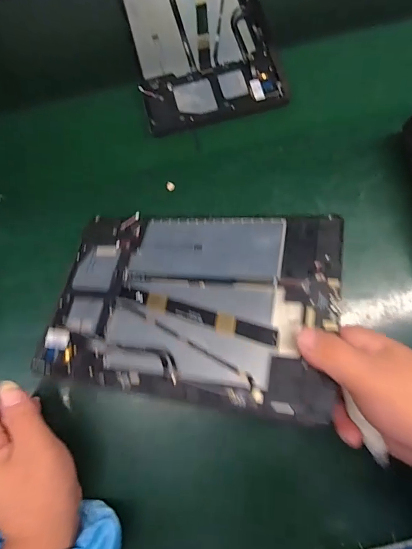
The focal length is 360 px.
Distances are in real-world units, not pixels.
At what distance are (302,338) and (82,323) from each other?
187 mm

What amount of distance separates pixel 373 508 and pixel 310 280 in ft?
0.664

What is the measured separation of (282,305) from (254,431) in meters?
0.133

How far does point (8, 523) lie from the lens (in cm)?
27.0

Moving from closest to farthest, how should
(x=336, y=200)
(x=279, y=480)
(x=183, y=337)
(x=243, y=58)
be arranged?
(x=183, y=337) < (x=279, y=480) < (x=336, y=200) < (x=243, y=58)

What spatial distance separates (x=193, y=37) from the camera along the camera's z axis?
0.414 m

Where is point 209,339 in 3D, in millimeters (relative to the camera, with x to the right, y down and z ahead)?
(4, 48, 276)

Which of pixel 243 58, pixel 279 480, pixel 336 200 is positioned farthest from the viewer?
pixel 243 58

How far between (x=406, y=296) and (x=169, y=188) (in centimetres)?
26.1

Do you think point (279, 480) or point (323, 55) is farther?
point (323, 55)

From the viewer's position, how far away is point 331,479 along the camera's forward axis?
30.5cm

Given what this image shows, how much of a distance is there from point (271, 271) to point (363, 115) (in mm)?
234

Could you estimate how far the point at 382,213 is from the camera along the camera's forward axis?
1.142 ft

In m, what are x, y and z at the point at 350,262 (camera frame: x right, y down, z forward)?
(0.145, -0.013, 0.351)

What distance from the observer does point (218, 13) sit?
419 millimetres

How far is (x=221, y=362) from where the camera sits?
0.872 feet

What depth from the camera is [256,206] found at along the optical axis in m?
0.363

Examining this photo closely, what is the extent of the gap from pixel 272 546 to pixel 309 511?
4.0cm

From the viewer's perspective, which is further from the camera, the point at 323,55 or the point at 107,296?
the point at 323,55

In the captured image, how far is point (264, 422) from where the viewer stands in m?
0.326

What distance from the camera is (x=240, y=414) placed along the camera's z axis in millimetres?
332

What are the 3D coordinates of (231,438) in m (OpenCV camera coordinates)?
(0.025, 0.147, 0.332)

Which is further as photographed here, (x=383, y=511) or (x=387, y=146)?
(x=387, y=146)
